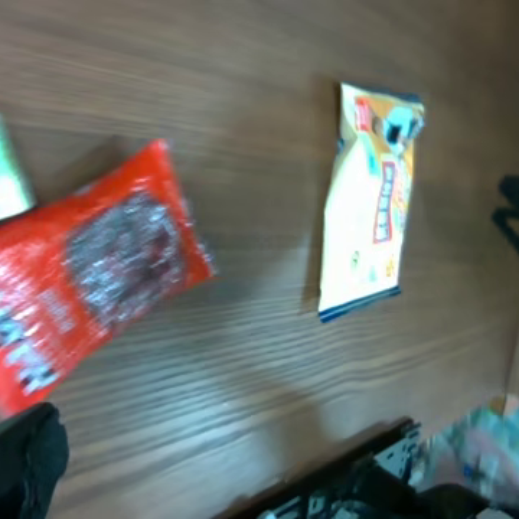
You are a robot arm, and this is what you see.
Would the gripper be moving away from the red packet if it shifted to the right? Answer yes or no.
yes
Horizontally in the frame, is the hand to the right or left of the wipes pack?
left
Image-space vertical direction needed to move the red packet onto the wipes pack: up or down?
up
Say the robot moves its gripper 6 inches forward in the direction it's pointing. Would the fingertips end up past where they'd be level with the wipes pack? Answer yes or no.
no
